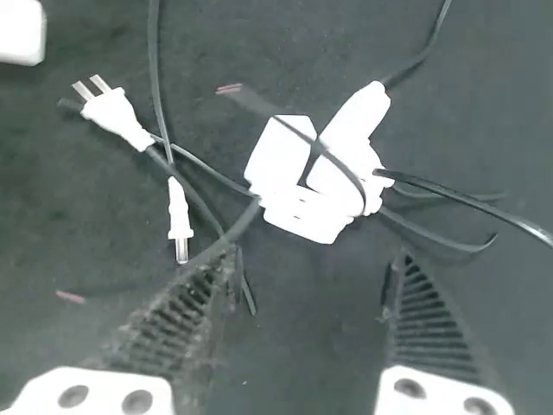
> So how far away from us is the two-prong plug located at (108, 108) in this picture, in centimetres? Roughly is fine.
24 centimetres
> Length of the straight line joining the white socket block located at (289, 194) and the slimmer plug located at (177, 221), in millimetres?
74 millimetres
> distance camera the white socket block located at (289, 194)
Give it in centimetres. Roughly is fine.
26 centimetres
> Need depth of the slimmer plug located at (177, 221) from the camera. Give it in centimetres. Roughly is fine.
24 centimetres
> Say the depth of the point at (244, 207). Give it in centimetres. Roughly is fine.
27 centimetres
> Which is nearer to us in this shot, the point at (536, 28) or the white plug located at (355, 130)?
the white plug located at (355, 130)
